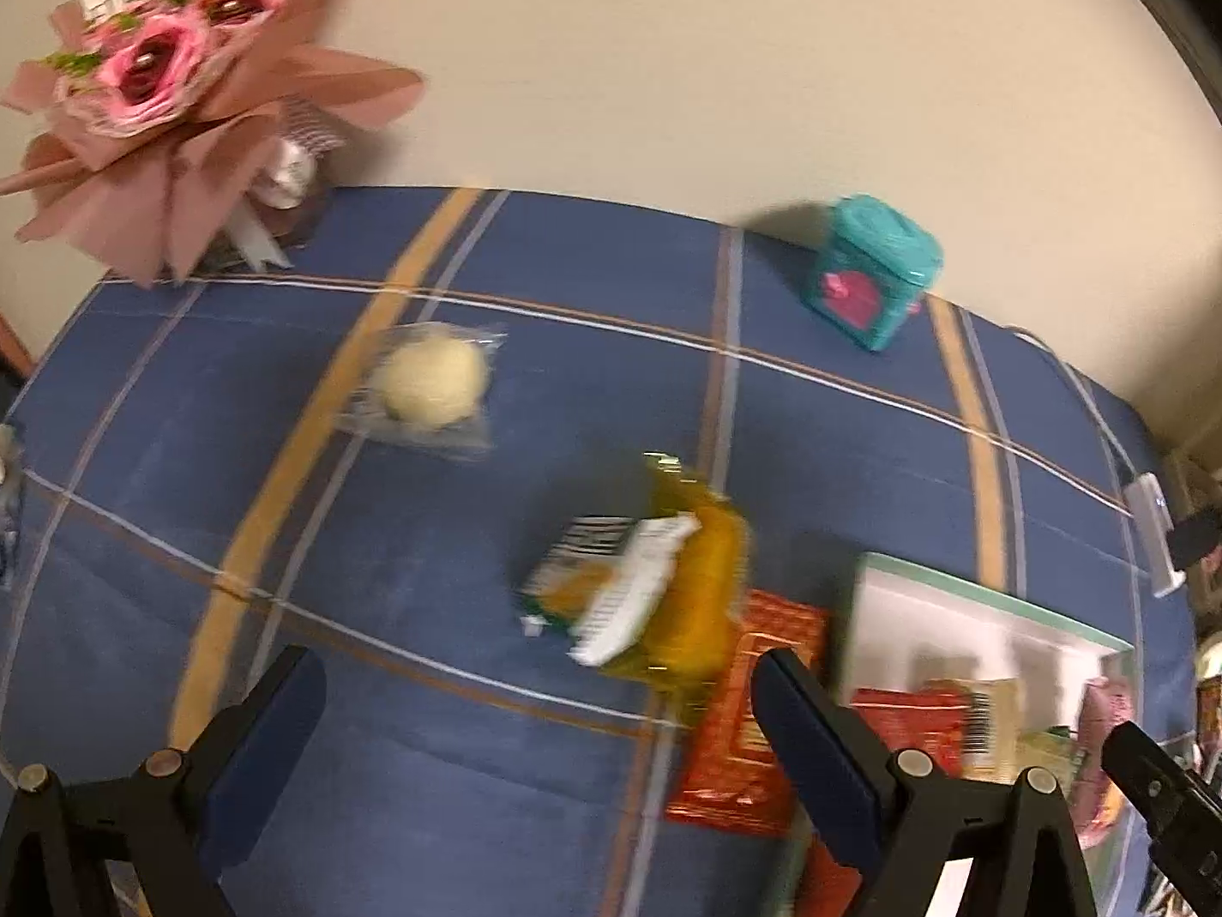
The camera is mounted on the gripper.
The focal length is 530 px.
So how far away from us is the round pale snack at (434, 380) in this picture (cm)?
26.1 cm
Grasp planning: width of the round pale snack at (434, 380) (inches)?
2.3 in
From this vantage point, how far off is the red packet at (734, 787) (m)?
0.197 m
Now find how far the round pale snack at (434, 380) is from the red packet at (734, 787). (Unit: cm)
24.3 cm
